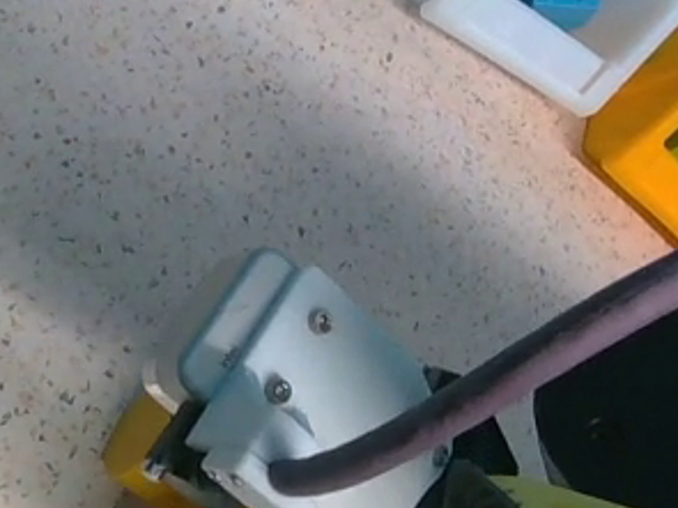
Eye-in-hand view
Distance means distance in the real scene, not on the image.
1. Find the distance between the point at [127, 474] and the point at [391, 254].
16.6 cm.
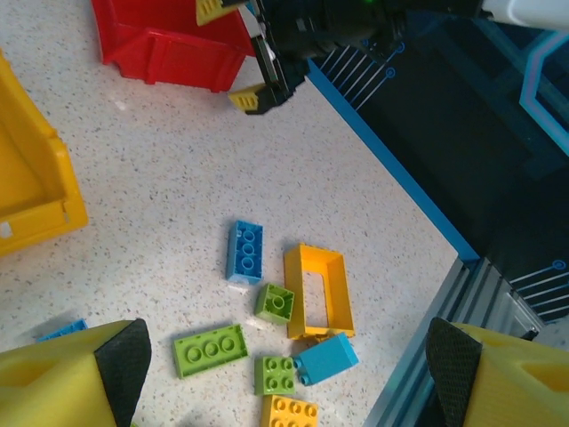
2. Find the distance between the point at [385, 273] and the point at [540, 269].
31.0 cm.
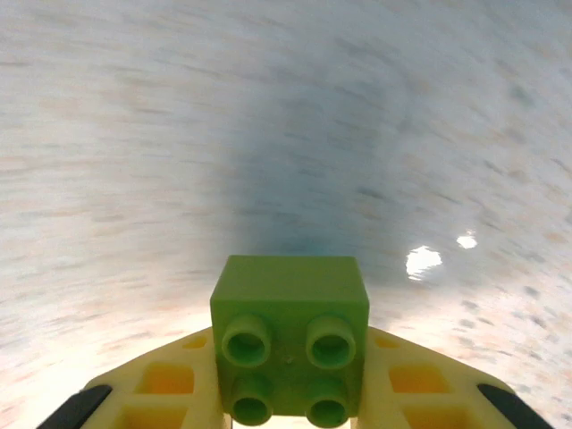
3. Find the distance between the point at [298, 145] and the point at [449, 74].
4.4 cm.
